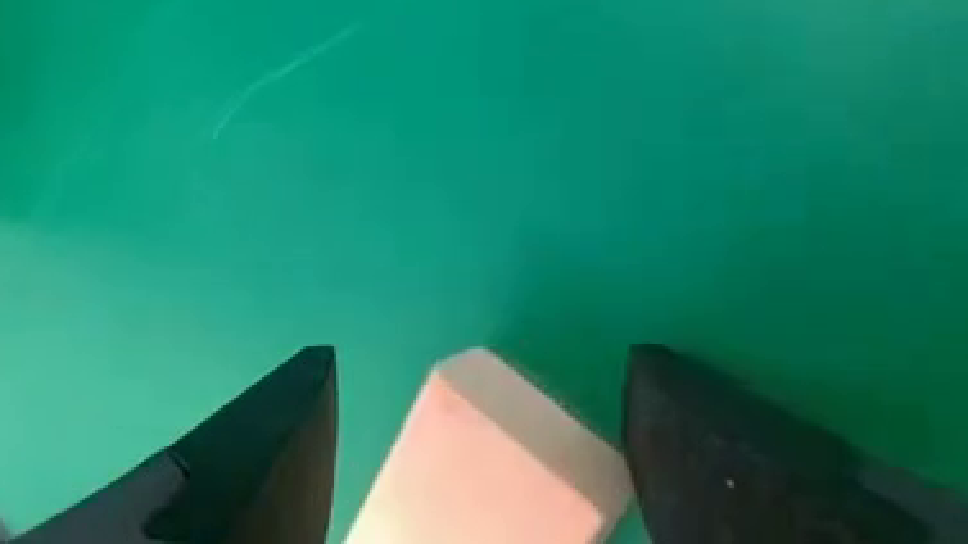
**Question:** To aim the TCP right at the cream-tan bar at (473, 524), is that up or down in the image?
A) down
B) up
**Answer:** A

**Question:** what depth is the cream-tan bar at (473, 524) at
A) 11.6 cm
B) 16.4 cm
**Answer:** A

